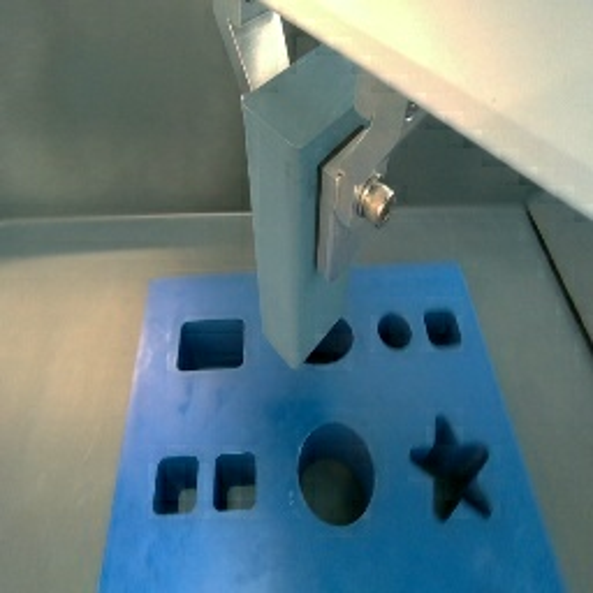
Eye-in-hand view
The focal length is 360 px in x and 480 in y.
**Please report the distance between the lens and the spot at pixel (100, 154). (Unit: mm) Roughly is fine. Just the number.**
331

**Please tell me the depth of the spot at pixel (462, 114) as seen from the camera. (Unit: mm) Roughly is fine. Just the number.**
67

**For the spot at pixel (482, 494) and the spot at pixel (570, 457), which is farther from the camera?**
spot at pixel (570, 457)

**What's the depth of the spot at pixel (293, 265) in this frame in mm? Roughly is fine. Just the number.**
146

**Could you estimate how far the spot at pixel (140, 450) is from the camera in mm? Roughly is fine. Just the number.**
207

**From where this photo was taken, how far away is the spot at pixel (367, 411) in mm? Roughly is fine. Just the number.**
218

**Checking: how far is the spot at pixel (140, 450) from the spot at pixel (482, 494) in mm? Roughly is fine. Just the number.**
193

